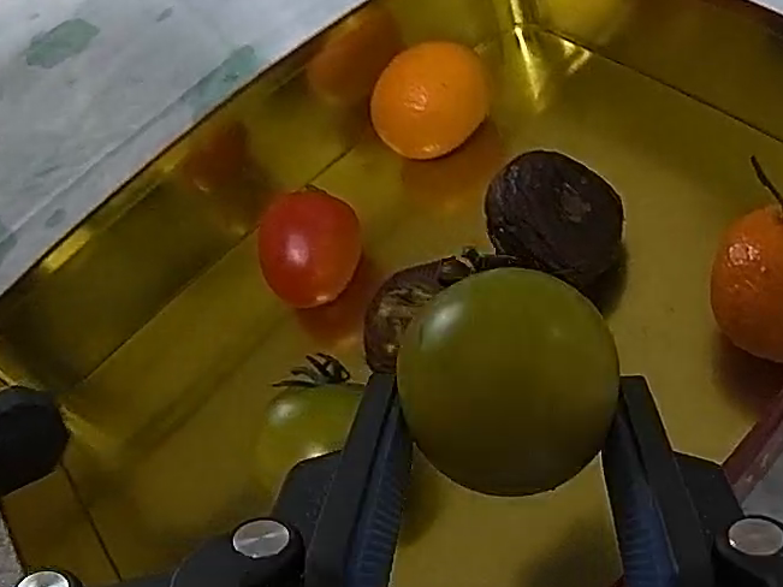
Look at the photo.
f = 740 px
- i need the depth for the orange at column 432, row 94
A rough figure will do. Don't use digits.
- nine inches
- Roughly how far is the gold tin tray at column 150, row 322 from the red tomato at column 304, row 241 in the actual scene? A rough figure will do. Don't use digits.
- three inches
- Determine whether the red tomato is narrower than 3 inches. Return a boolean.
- true
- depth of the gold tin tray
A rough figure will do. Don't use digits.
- nine inches
